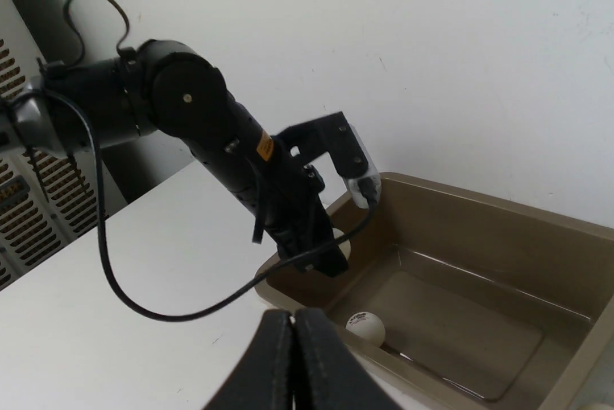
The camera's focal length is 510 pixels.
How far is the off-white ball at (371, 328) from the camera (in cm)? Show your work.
Physical span ≈ 3.8 cm
Edge pixels: (351, 316), (385, 336)
Apparent span = √((385 − 351)² + (336 − 316)²) = 39 px
Distance from the camera = focal length × physical span ÷ apparent span = 510 × 3.8 ÷ 39 = 49.7 cm
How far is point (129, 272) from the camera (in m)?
0.771
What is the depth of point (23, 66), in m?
1.102
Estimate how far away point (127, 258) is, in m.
0.802
